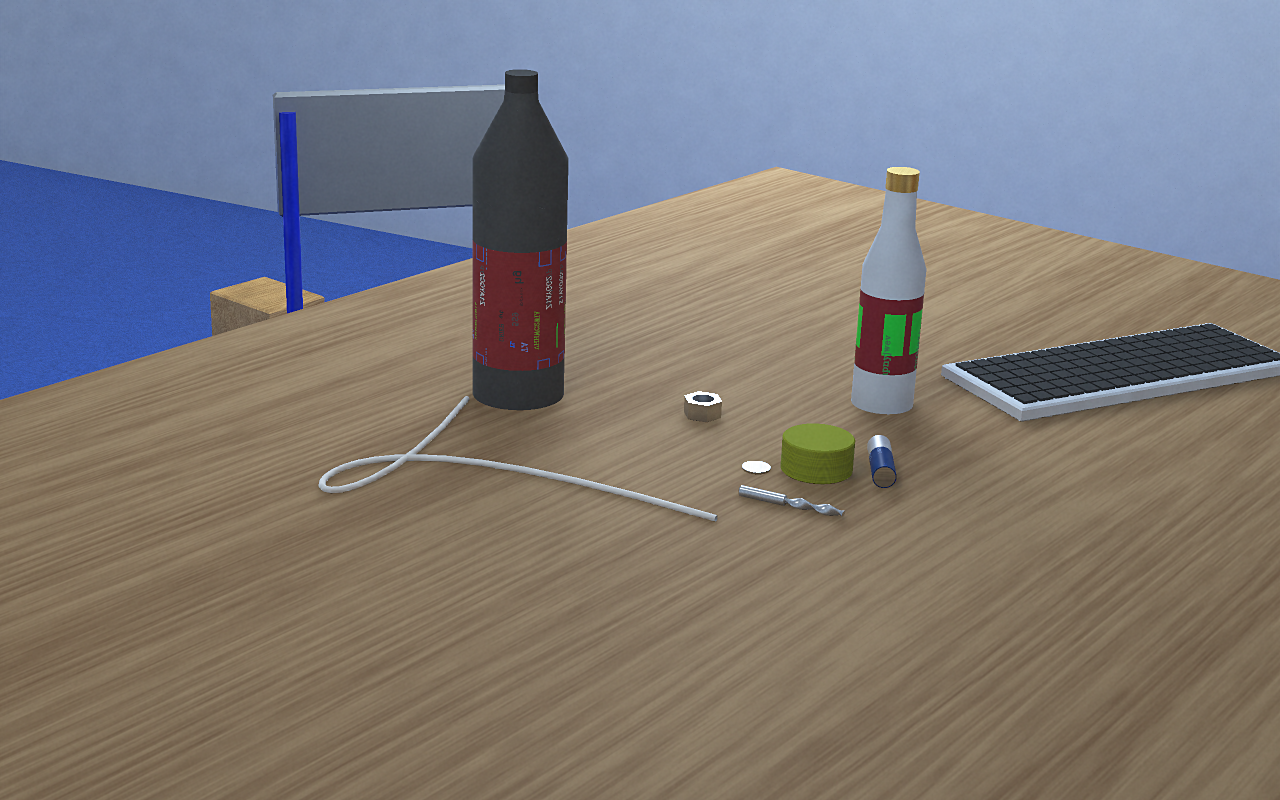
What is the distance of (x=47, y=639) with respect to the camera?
126.0 centimetres

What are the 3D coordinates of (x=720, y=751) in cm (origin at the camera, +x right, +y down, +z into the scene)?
(5.2, 22.8, 115.7)

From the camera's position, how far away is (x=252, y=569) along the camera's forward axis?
1.369m

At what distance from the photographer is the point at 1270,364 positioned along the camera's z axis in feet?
6.021

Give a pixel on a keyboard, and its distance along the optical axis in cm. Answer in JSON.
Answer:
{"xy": [1114, 371], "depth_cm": 179.1}

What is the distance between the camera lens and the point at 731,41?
450.2 centimetres

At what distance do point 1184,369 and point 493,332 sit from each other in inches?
27.61

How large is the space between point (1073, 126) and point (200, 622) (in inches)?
129.29

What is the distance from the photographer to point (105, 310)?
4.464 meters

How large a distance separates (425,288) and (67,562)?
0.718m

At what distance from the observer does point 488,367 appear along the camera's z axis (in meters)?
1.679

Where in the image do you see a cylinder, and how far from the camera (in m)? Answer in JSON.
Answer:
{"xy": [817, 453], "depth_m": 1.541}

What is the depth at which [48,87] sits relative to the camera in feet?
18.325

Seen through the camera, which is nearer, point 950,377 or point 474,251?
point 474,251

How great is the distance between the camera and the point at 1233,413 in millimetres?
1742

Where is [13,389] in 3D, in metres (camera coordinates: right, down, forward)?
(-1.389, -0.023, 3.958)

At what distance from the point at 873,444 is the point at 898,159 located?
2.913 meters

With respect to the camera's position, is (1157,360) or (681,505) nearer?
(681,505)

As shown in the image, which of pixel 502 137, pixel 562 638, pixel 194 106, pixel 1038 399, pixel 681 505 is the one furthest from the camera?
pixel 194 106
